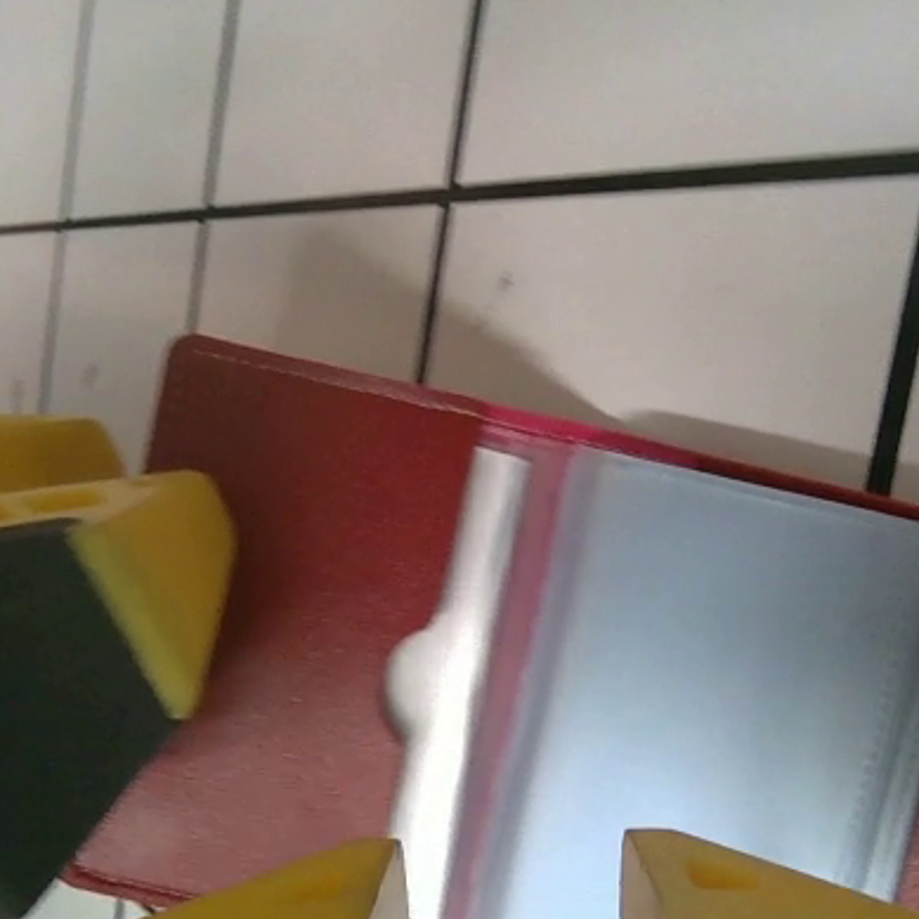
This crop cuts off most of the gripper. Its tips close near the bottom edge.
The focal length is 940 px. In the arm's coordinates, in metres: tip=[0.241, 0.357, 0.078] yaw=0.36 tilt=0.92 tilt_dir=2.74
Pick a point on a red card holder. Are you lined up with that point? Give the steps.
Red card holder: at (336, 464)
Spot straight below the gripper: (781, 808)
Gap right in the picture ≈ -0.066 m
Gap up in the picture ≈ 0.057 m
Picture right, in the arm's axes = (cos(yaw), sin(yaw)) = (cos(0.36), sin(0.36)) = (0.936, 0.352)
Picture up, in the arm's axes = (-sin(yaw), cos(yaw)) = (-0.352, 0.936)
Move = gap right × picture right + gap up × picture up = -0.066 × (0.936, 0.352) + 0.057 × (-0.352, 0.936) = (-0.082, 0.030) m
Target = tip + move = (0.241, 0.357) + (-0.082, 0.030) = (0.159, 0.387) m
Distance to move = √((-0.082)² + 0.030²) = 0.087 m
Lined up (within 0.02 m)? 0.087 ≥ 0.02, so no
